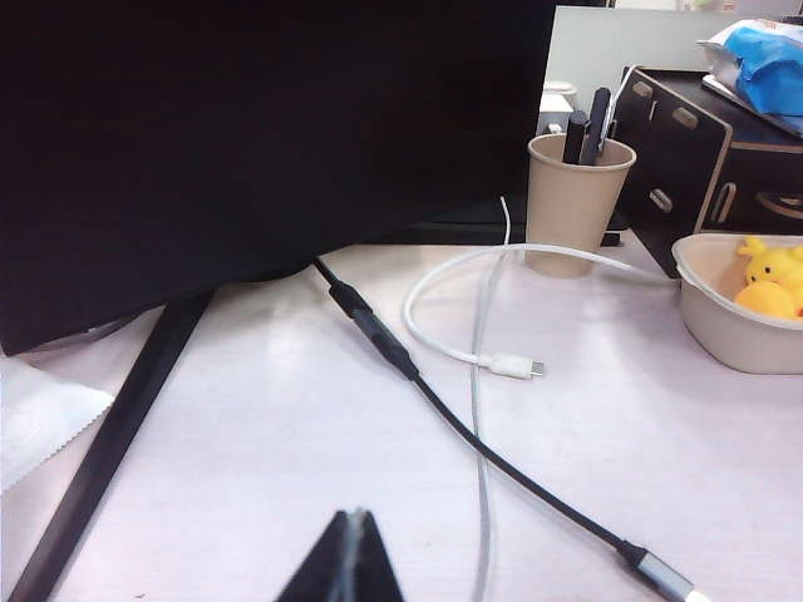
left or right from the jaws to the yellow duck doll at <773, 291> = right
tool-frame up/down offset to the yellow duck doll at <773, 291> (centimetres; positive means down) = 8.3
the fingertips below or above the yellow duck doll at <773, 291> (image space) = below
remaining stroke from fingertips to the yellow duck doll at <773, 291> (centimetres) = 24.5
